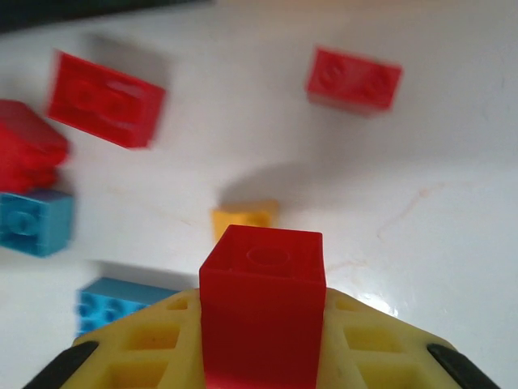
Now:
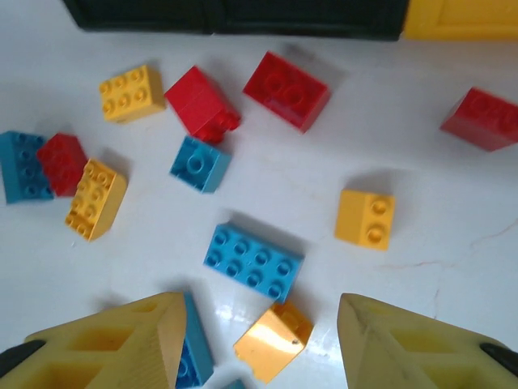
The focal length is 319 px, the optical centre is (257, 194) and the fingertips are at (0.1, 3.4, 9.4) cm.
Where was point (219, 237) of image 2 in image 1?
[84, 306]
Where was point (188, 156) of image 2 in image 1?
[6, 217]
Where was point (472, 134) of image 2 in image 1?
[341, 104]
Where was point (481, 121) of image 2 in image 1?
[341, 92]
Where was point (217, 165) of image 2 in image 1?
[54, 215]
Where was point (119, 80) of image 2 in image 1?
out of view
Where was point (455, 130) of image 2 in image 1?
[321, 101]
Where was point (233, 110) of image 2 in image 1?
[54, 136]
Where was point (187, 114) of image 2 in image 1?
out of view
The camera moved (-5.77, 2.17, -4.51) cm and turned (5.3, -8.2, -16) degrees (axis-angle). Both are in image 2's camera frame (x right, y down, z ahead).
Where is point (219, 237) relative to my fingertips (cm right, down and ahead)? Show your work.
Same point in image 1: (84, 306)
Lens distortion: small
Without the rotation = (84, 306) rotated by (-5.3, 8.2, 16) degrees = (108, 286)
Parallax in x = 108 - 219 = -111 px
Pixels from centre = 108 - 257 = -149 px
Depth = (focal length * move right - pixels from centre * move ahead) / parallax = (319 * (-5.77) - (-149) * (-4.51)) / (-111) = (-1840.63 - 671.99) / (-111) = -2512.62 / (-111) = 22.6 cm
Right of the camera = (x - centre x) * depth / focal length = (219 - 257) * 22.6 / 319 = -2.7 cm
Down from the camera = (y - centre y) * depth / focal length = (237 - 194) * 22.6 / 319 = 3.0 cm
From the fingertips = (right, down, depth) - fingertips = (-2.7, 3.0, 22.6) - (0.1, 3.4, 9.4) = (-2.8, -0.4, 13.2) cm
Between the fingers? no
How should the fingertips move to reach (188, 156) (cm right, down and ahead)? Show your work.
Same point in image 1: (6, 217)
Lens distortion: small
Without the rotation = (6, 217) rotated by (-5.3, 8.2, 16) degrees = (71, 185)
Parallax in x = 71 - 188 = -117 px
Pixels from centre = 71 - 257 = -186 px
Depth = (focal length * move right - pixels from centre * move ahead) / parallax = (319 * (-5.77) - (-186) * (-4.51)) / (-117) = (-1840.63 - 838.86) / (-117) = -2679.49 / (-117) = 22.9 cm
Right of the camera = (x - centre x) * depth / focal length = (188 - 257) * 22.9 / 319 = -5.0 cm
Down from the camera = (y - centre y) * depth / focal length = (156 - 194) * 22.9 / 319 = -2.7 cm
From the fingertips = (right, down, depth) - fingertips = (-5.0, -2.7, 22.9) - (0.1, 3.4, 9.4) = (-5.1, -6.1, 13.5) cm
Between the fingers? no
